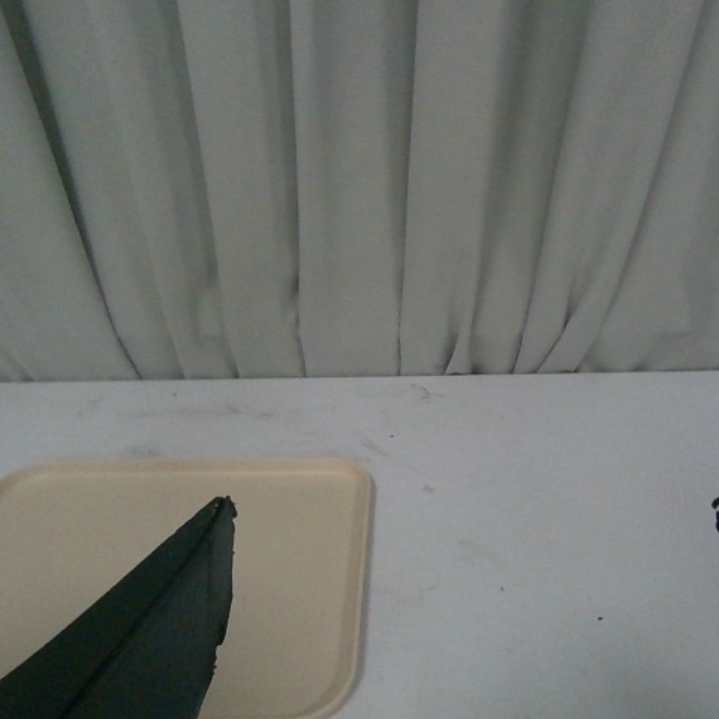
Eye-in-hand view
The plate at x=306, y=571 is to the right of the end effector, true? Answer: no
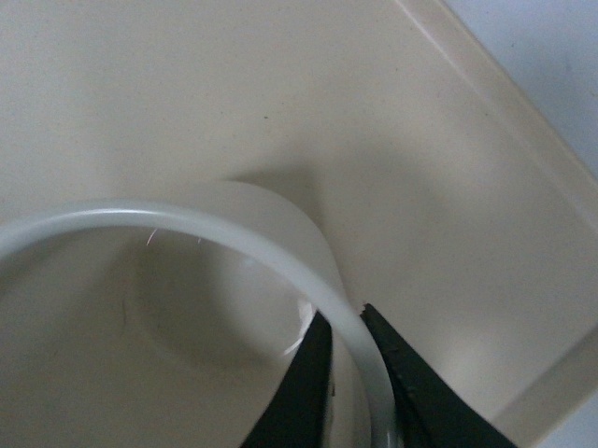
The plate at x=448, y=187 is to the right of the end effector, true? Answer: yes
